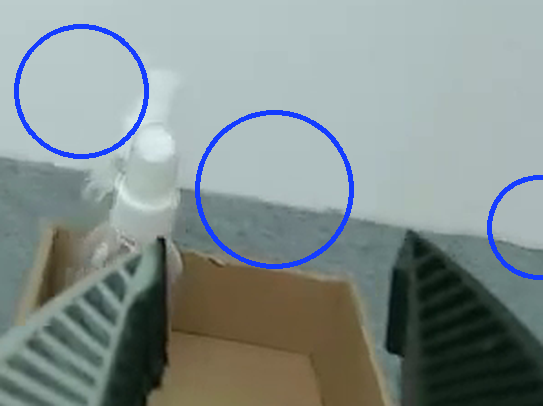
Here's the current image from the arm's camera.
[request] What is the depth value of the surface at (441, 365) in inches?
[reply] approximately 4.1 in
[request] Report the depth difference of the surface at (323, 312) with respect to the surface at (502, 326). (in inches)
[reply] approximately 13.1 in
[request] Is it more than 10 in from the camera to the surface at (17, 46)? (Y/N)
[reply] Y
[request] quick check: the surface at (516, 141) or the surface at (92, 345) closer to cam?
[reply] the surface at (92, 345)
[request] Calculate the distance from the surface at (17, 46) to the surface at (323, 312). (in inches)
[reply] approximately 10.7 in
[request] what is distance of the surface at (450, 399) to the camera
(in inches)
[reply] approximately 3.9 in
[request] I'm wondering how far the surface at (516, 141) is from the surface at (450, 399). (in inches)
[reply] approximately 22.3 in
